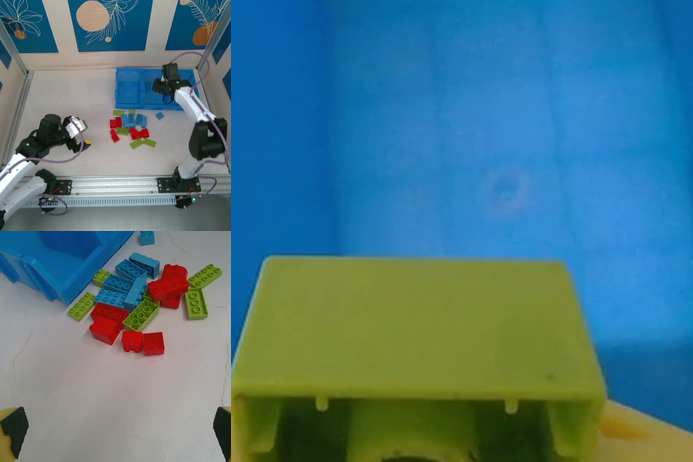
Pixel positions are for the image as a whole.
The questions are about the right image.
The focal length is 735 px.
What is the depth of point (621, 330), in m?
0.243
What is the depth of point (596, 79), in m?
0.262
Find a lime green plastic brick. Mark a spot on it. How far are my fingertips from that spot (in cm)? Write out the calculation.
Where the fingertips would meet: pixel (411, 429), depth ≈ 9.4 cm
Lime green plastic brick: pixel (405, 420), depth ≈ 6.8 cm
Forward = object depth - fingertip depth = 6.8 - 9.4 = -2.6 cm
Right of the fingertips ≈ -0.1 cm
Down from the fingertips ≈ -1.0 cm
Total distance = √(forward² + right² + down²) = √((-2.6)² + (-0.1)² + (-1.0)²) = 2.8 cm
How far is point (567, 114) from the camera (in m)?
0.261
